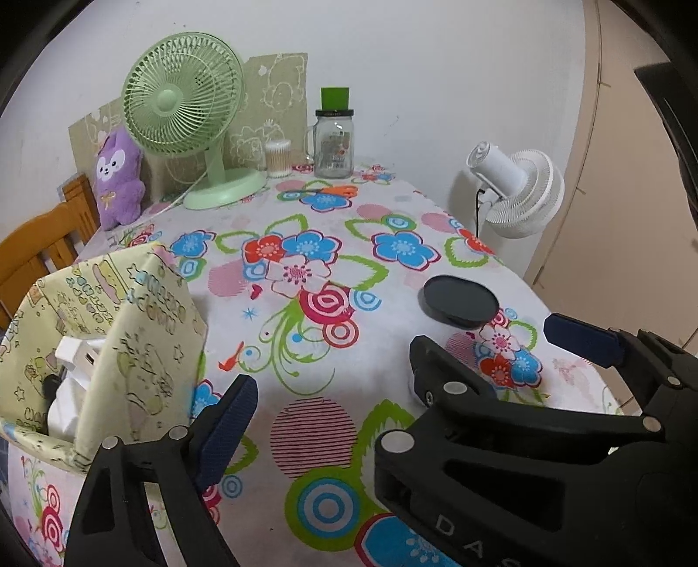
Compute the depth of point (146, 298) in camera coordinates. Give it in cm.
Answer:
Maybe 12 centimeters.
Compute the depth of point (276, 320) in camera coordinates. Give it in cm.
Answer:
Maybe 23 centimeters.
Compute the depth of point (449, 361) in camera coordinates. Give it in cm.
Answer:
Maybe 9 centimeters.
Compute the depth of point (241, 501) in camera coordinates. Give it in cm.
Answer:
Maybe 12 centimeters.
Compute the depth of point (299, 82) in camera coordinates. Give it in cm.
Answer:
Maybe 43 centimeters.
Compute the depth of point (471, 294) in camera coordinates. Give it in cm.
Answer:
Maybe 24 centimeters.
